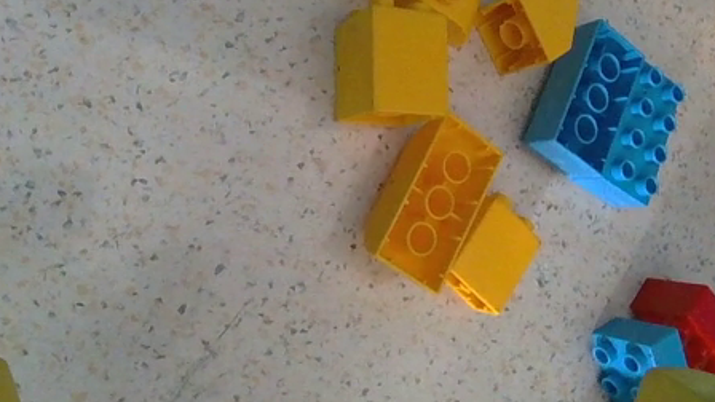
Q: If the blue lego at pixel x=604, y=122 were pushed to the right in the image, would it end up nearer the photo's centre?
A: No.
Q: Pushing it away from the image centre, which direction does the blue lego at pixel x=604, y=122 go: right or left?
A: Right.
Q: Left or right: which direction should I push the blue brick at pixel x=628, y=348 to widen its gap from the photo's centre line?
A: Right.
